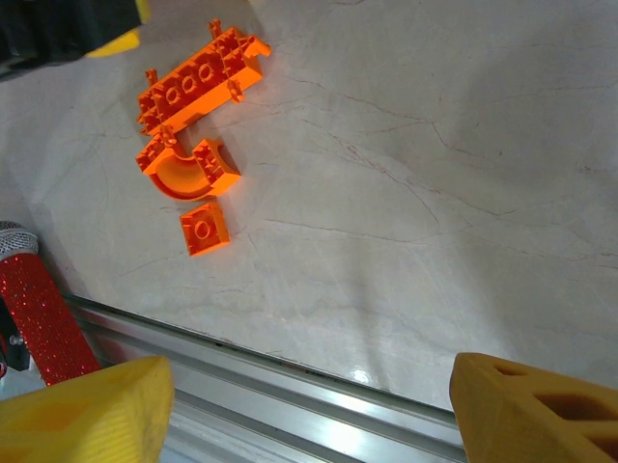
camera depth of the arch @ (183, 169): 11 inches
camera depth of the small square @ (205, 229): 11 inches
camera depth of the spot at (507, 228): 8 inches
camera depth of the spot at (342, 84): 9 inches
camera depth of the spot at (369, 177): 9 inches
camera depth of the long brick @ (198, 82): 10 inches
